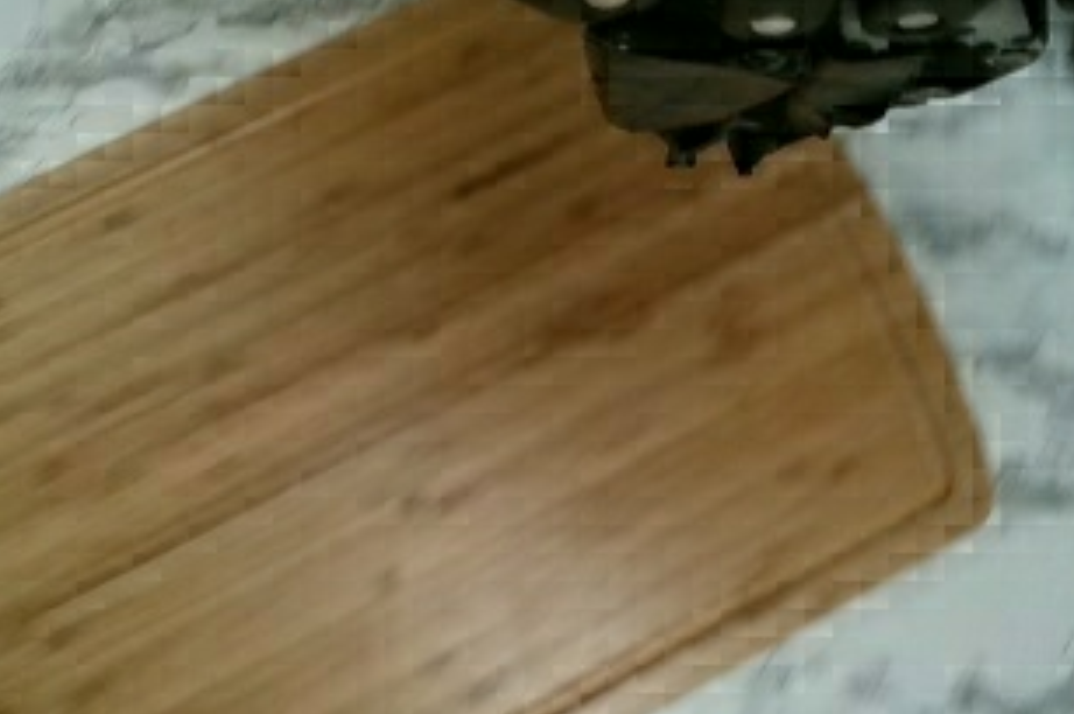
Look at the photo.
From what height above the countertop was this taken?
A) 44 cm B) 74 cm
A

